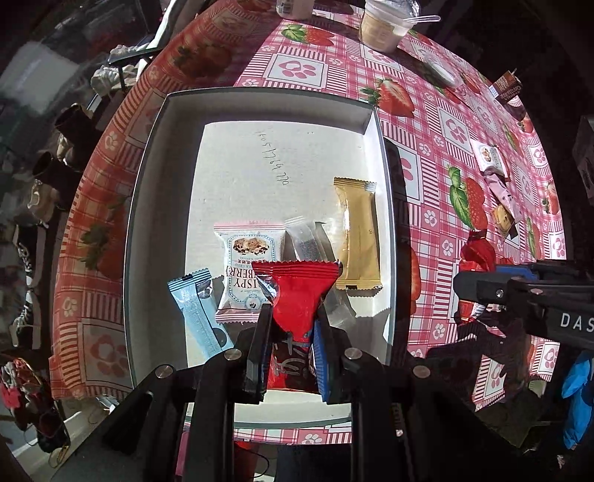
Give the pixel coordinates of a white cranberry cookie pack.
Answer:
(246, 270)

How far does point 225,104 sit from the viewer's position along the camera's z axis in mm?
184

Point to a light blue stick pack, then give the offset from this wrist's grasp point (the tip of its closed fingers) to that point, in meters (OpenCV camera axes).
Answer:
[196, 315], offset (-0.073, 0.014, 0.030)

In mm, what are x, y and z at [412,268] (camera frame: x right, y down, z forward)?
(121, 16, 206)

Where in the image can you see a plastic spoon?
(424, 19)

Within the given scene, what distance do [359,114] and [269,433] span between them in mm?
325

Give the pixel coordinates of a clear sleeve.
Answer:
[306,241]

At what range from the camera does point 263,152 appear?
0.197 m

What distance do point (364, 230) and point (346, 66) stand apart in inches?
9.90

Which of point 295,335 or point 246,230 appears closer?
point 295,335

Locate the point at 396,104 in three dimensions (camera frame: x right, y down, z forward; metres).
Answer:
(0.139, -0.197, 0.232)

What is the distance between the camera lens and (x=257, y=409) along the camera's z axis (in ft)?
0.535

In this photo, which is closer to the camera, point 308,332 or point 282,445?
point 308,332

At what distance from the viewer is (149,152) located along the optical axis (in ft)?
0.512

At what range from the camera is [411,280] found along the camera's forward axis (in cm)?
20.4

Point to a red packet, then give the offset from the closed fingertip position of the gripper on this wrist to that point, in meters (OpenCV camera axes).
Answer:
(297, 292), offset (0.003, -0.016, -0.026)

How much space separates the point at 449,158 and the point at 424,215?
11.3cm

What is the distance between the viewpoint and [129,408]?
45 millimetres

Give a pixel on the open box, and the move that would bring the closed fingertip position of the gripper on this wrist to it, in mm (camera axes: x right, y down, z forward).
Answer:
(148,207), offset (-124, -74, 37)

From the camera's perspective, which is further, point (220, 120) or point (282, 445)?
point (220, 120)

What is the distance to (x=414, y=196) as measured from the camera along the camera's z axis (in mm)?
217

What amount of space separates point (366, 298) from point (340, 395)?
0.137 meters

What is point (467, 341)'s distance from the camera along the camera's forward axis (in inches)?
8.11
